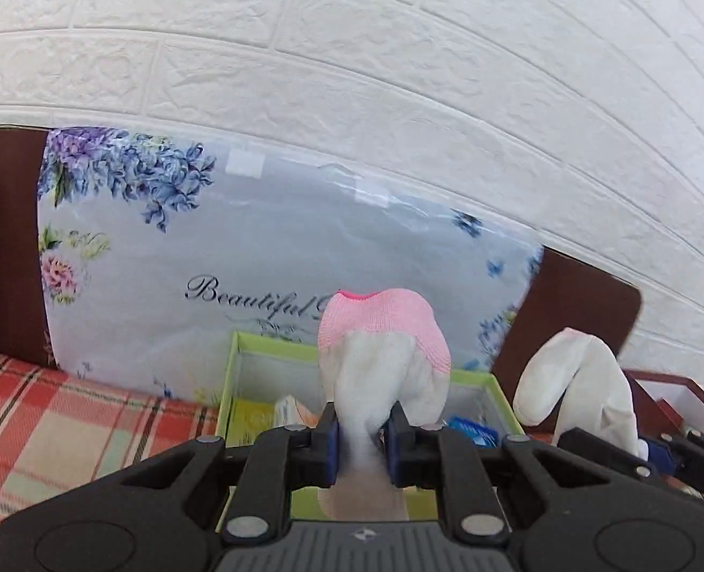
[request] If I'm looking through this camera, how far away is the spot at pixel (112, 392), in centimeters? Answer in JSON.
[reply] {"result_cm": 35.2}
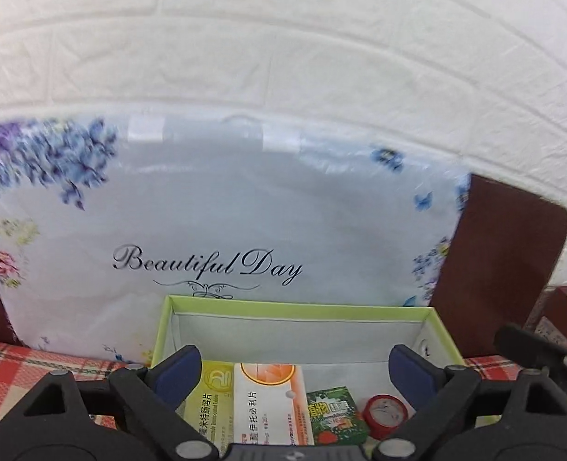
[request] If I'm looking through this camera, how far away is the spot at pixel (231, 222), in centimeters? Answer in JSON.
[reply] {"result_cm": 28.5}
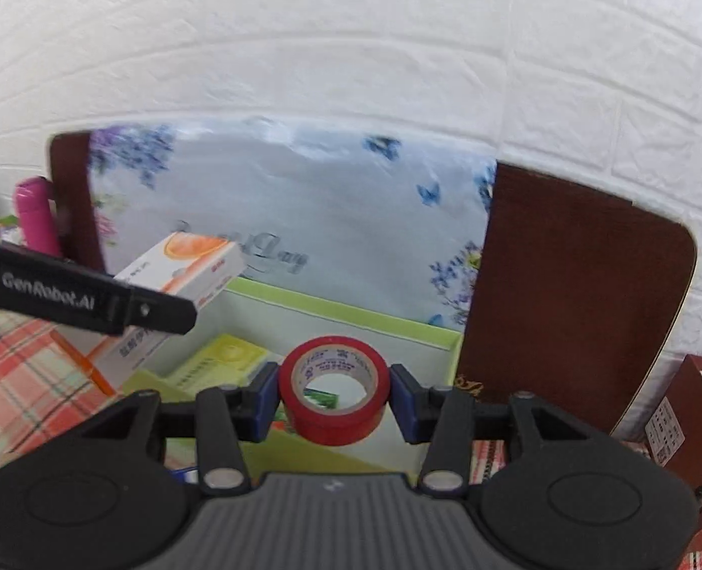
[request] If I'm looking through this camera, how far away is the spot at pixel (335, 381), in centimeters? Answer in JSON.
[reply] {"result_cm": 37.9}
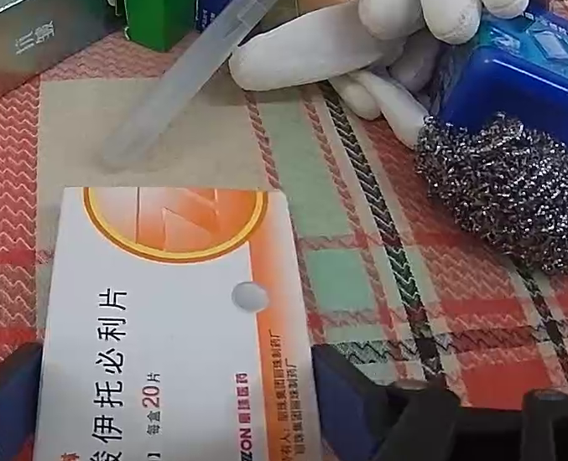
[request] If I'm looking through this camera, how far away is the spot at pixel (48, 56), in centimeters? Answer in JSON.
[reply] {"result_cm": 22.0}
